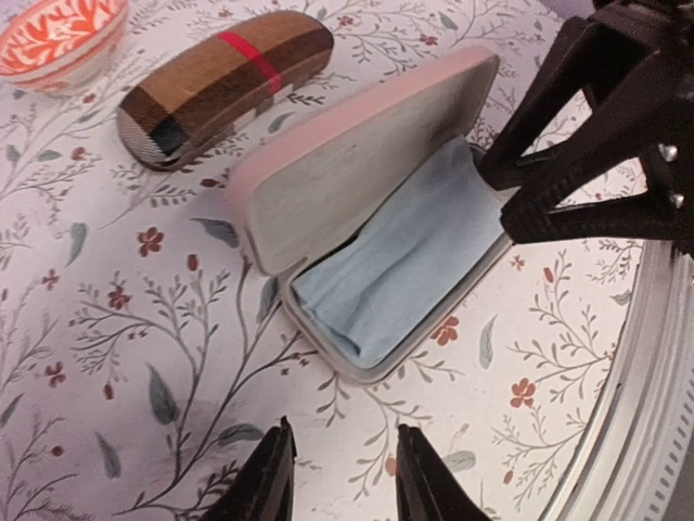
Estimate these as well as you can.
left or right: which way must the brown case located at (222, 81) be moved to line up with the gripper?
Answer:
Right.
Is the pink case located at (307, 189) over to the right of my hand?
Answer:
No.
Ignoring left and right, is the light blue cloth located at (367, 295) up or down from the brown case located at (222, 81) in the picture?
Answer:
Down.
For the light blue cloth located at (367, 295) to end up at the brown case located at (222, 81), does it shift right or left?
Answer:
Left.
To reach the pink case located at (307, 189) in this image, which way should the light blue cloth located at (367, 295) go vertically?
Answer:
Up.
